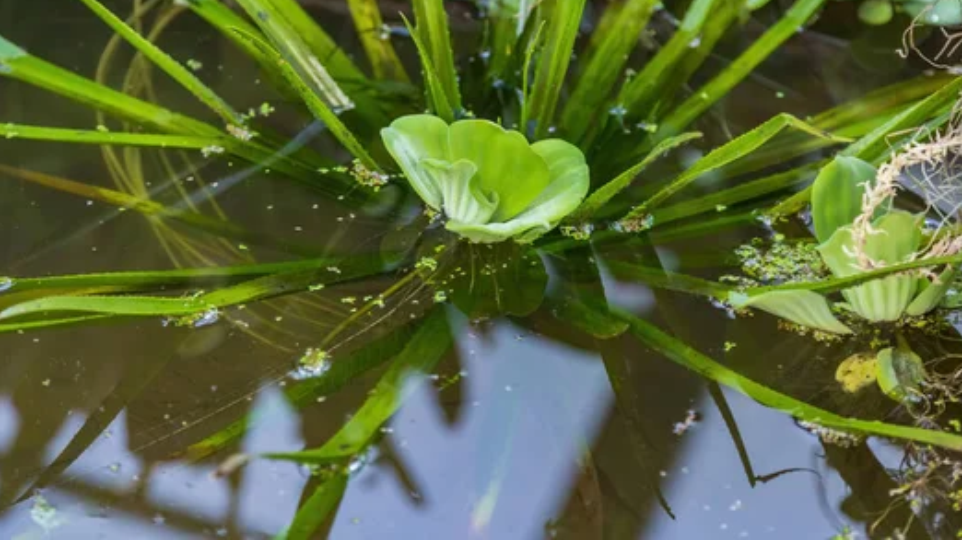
**Is it the submerged leaf at [800, 308] or the floating water lettuce rosette at [489, 176] that's larger? Answer in a sentence.**
The floating water lettuce rosette is physically larger.

**Edge to edge, how wide is the water lettuce plant at [857, 257]? [m] Tell me briefly.**
Maybe 0.077 meters.

**Give an estimate of the distance between the floating water lettuce rosette at [489, 176] and the water lettuce plant at [857, 257]. [m] Tell me briefly.**
Straight line: 0.175 meters.

**The submerged leaf at [800, 308] to the blade of grass in water at [808, 410], how far? [m] Tell me briefly.**
0.060 meters or so.

